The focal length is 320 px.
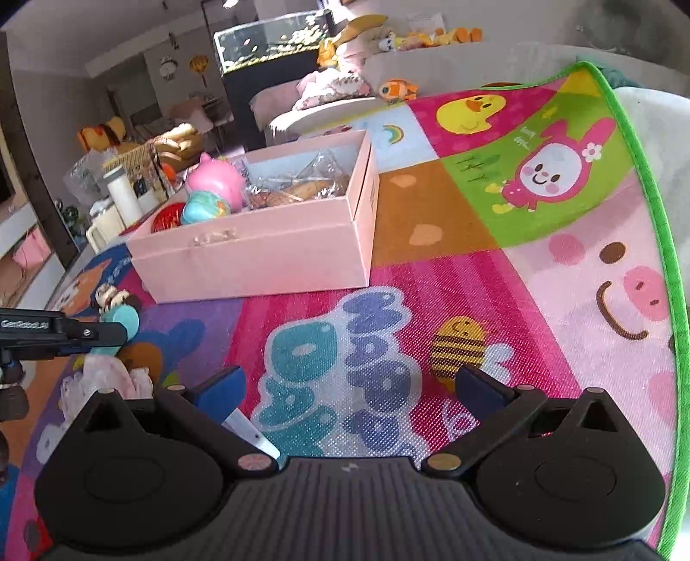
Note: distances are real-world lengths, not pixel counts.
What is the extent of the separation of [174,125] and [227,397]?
167.19 inches

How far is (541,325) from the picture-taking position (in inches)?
6.48

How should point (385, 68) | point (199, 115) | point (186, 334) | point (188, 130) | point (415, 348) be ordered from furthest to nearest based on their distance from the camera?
point (199, 115), point (188, 130), point (385, 68), point (186, 334), point (415, 348)

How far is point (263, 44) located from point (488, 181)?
252.8 cm

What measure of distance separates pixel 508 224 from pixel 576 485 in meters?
0.240

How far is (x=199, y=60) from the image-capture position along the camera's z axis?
376.2cm

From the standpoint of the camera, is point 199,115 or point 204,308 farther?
point 199,115

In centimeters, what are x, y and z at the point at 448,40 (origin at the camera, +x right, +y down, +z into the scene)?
(45.5, -114.1, 107.2)

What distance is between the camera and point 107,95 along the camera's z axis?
11.159 ft

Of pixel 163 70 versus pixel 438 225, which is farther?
pixel 163 70

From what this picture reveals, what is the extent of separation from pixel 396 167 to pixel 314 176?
6.78 inches

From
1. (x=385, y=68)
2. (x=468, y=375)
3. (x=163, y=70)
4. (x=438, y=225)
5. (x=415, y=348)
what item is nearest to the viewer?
(x=468, y=375)

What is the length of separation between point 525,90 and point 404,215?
31.6 cm

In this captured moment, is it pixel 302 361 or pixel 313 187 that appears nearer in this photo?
pixel 302 361

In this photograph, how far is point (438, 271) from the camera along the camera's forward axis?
0.732ft

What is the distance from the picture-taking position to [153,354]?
0.214 metres

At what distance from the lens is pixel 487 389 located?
9.3cm

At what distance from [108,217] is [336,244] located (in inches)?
31.89

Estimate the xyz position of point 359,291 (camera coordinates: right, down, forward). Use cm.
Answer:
(0.7, -0.1, 22.2)

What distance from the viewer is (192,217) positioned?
204 mm

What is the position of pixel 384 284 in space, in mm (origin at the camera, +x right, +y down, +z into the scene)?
(25, -6, 224)

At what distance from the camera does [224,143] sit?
11.798 ft

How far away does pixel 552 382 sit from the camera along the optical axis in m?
0.136
